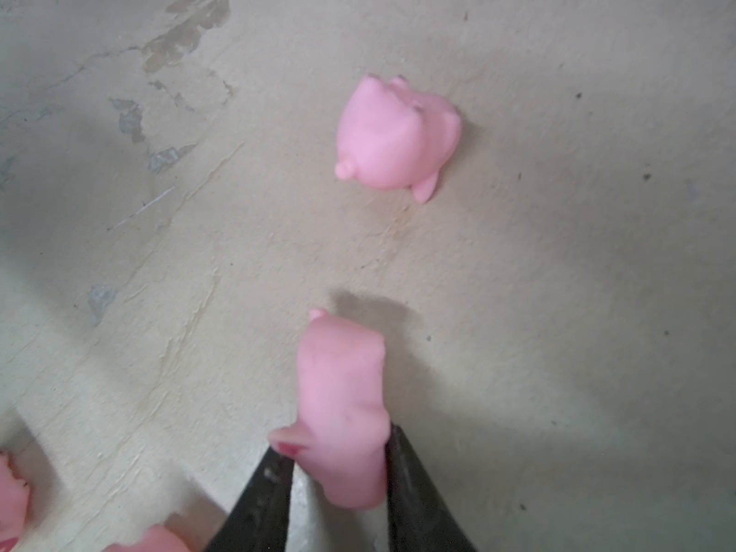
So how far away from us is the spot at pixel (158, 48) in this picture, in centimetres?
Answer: 16.5 cm
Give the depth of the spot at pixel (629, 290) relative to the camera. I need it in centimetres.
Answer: 10.1 cm
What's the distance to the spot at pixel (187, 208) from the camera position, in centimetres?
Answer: 13.6 cm
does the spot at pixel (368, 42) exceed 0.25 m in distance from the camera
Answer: No
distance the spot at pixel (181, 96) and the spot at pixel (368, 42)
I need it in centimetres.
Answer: 9.9 cm
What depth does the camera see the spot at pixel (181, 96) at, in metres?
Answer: 0.153 m
